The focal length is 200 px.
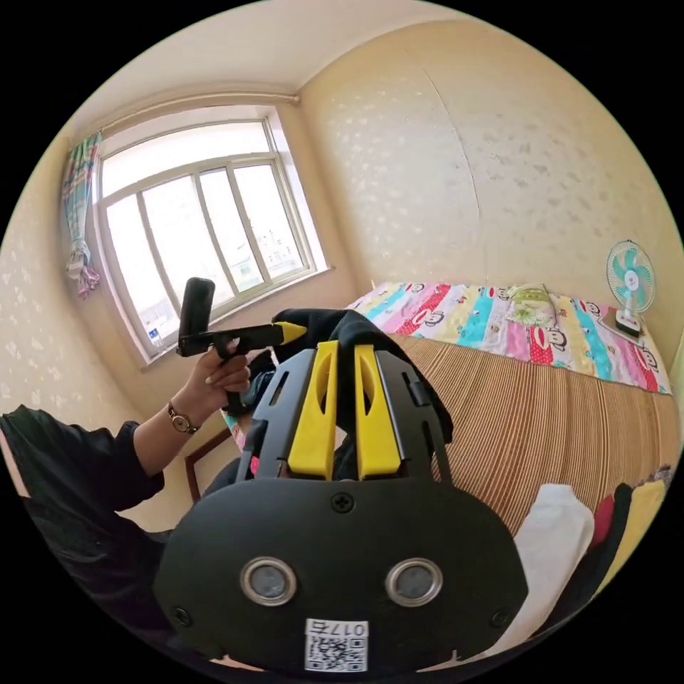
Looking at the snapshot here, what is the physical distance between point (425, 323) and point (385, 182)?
1242mm

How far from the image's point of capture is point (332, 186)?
1.645 meters

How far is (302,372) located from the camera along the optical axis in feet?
0.308

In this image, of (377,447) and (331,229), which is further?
(331,229)

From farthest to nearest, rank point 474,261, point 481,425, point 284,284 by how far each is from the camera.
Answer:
point 284,284
point 474,261
point 481,425

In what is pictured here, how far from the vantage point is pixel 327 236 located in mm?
1882

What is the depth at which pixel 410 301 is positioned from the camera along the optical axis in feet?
4.631

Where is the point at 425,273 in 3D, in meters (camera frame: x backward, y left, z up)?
(-1.595, -0.728, 0.670)

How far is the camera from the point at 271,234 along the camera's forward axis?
1721 millimetres

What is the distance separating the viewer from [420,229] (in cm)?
137.3

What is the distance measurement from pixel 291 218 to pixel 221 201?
731mm

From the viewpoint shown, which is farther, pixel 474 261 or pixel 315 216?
pixel 315 216

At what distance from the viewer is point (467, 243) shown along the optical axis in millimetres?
1178

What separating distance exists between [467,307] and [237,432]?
147.0 cm

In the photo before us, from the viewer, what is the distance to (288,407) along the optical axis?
0.077 metres

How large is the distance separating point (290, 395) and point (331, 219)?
7.448 feet

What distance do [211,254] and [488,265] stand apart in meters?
2.245

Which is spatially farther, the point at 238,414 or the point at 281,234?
the point at 281,234

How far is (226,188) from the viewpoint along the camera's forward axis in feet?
4.291

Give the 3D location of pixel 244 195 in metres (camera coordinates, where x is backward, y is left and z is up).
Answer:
(-1.436, 0.943, 1.472)

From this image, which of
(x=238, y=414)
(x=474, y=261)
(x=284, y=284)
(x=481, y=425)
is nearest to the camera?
(x=481, y=425)

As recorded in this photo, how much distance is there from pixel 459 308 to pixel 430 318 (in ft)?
0.724

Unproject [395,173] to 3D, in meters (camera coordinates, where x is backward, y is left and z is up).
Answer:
(-1.173, -0.416, 1.383)
